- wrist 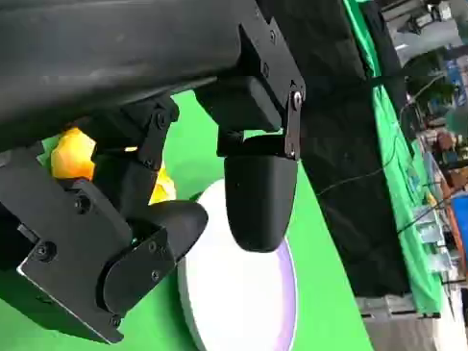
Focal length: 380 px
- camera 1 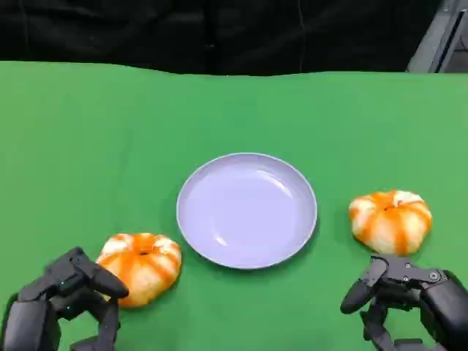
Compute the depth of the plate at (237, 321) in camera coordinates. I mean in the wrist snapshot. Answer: Around 37.7cm
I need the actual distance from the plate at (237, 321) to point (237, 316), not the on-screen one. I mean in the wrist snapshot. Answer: Around 0.5cm
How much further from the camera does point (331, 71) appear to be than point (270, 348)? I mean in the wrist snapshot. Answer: Around 62.3cm
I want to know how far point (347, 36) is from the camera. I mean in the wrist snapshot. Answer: Around 97.3cm
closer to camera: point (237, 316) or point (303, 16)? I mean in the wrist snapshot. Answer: Point (237, 316)
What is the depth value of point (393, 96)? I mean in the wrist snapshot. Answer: Around 115.1cm
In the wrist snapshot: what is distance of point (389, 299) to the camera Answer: Around 109.4cm
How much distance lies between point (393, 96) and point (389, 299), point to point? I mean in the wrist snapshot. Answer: Around 61.5cm
